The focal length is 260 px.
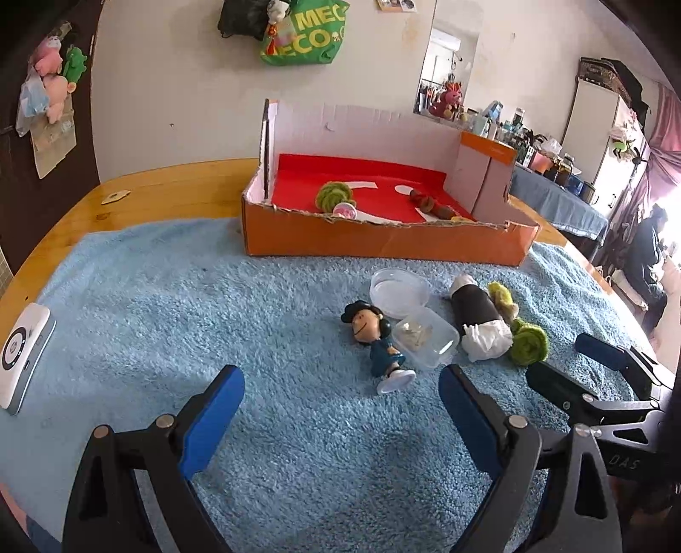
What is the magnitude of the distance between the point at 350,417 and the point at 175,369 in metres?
0.10

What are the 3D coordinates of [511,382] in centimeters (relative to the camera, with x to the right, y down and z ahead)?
(11.3, 5.9, 13.9)

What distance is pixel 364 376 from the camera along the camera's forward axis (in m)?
0.13

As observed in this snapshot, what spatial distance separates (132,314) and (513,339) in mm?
255

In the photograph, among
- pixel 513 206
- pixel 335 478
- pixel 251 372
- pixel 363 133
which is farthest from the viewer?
pixel 363 133

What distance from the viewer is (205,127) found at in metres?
0.92

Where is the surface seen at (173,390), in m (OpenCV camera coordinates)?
(-0.085, 0.050, 0.107)

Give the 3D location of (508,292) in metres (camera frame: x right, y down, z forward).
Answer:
(0.132, 0.000, 0.175)

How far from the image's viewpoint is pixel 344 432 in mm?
110

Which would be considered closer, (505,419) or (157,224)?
(505,419)

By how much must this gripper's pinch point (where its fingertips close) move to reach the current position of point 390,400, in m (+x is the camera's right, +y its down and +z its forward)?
(0.026, 0.021, -0.005)

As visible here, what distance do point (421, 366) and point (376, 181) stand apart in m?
0.30

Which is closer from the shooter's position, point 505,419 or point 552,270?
point 505,419

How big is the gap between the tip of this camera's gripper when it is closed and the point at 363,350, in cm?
2.1

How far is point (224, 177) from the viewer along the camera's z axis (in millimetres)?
333

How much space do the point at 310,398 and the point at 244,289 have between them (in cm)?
8.6

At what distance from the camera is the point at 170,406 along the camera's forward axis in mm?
101

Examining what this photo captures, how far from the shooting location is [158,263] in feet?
0.56

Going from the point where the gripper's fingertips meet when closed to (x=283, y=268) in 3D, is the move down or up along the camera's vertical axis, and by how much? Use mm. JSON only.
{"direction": "up", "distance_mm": 52}

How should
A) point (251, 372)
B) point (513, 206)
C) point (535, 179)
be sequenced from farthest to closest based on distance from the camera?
point (535, 179), point (513, 206), point (251, 372)

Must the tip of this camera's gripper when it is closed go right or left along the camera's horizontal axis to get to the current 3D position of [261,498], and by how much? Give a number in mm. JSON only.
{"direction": "left", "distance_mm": 33}

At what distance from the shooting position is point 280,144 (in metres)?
0.31

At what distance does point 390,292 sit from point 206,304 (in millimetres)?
124

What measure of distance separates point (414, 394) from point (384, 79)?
1.35 meters

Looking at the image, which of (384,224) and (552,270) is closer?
(384,224)

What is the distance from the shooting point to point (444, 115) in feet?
3.57

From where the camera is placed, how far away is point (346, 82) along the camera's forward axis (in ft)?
3.03
